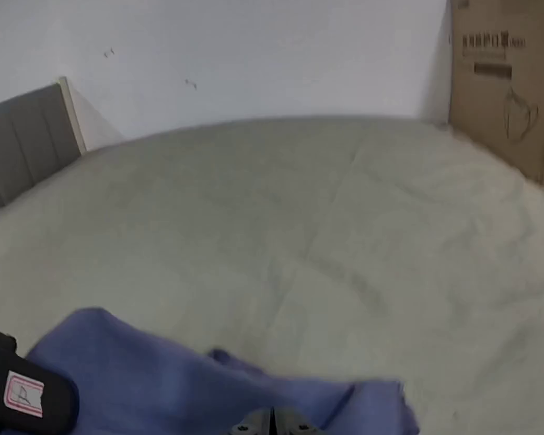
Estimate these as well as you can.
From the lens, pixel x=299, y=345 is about 185 millimetres away.
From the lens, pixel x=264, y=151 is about 614 millimetres away.
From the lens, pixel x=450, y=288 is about 215 millimetres away.
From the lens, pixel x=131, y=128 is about 1197 millimetres away.
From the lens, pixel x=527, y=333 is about 159 millimetres away.
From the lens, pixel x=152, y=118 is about 1161 millimetres away.
